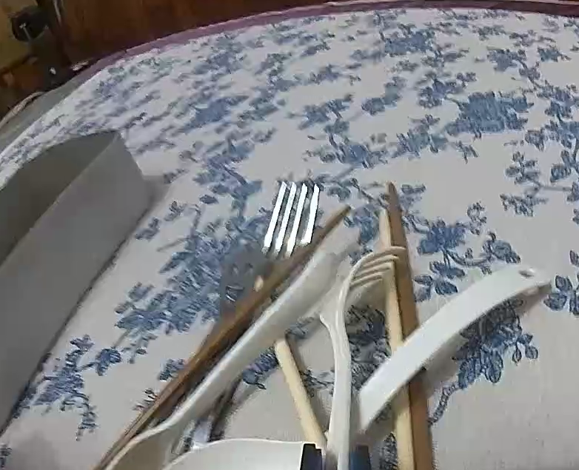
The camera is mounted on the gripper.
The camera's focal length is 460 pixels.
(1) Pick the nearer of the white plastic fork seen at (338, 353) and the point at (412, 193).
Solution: The white plastic fork seen at (338, 353).
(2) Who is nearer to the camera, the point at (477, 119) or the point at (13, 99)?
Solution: The point at (477, 119).
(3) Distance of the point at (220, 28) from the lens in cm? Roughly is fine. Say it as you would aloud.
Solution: One hundred twenty-six centimetres.
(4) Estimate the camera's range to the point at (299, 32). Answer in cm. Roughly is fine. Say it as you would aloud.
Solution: Fifty-three centimetres.
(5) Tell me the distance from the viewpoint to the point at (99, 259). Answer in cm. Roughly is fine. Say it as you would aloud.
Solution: Twenty-six centimetres.
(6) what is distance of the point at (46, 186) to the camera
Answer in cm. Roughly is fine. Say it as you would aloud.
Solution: Thirty-four centimetres.
